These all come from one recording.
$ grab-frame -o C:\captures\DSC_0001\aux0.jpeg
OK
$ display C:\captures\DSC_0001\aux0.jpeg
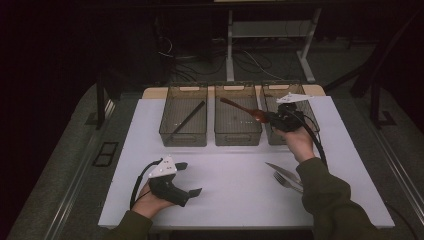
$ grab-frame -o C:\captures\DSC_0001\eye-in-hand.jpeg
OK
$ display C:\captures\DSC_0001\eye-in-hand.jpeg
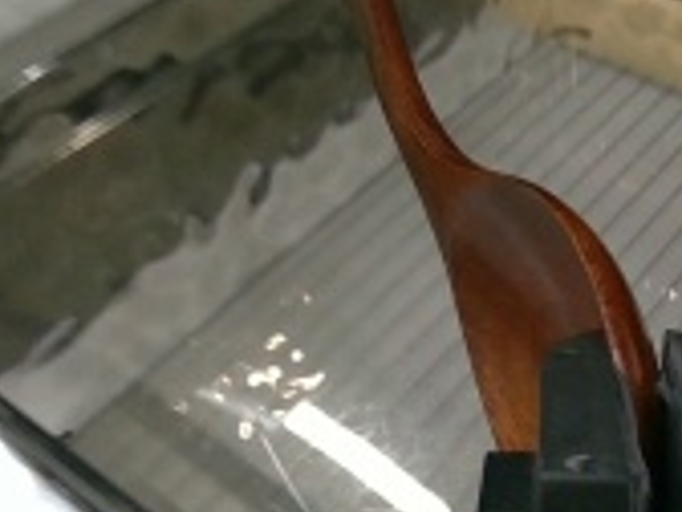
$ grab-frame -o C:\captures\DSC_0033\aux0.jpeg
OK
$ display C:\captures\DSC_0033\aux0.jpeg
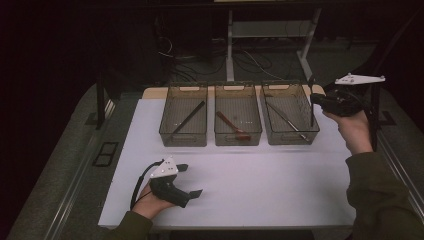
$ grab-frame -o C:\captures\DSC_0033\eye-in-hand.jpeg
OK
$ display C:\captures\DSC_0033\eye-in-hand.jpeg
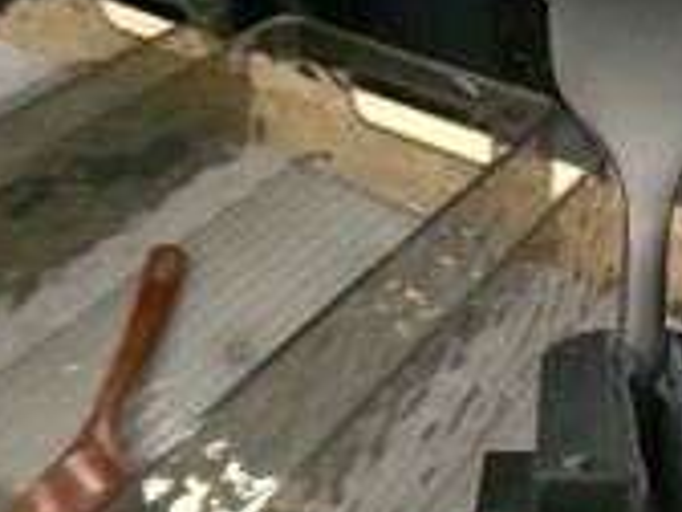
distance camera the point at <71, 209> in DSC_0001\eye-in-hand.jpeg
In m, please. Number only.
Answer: 0.234
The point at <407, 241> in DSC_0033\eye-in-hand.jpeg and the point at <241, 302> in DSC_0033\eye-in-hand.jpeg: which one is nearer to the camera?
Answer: point at <407, 241> in DSC_0033\eye-in-hand.jpeg
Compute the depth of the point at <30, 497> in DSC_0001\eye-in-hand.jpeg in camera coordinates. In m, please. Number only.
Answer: 0.250
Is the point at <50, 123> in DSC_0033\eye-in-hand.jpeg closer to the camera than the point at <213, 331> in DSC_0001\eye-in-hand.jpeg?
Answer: No
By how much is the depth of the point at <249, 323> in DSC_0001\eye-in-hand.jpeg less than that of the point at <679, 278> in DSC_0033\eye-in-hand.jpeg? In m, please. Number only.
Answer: 0.076
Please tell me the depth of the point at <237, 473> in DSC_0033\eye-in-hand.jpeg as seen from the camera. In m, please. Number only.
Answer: 0.276
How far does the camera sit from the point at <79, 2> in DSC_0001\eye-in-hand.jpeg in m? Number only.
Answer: 0.423
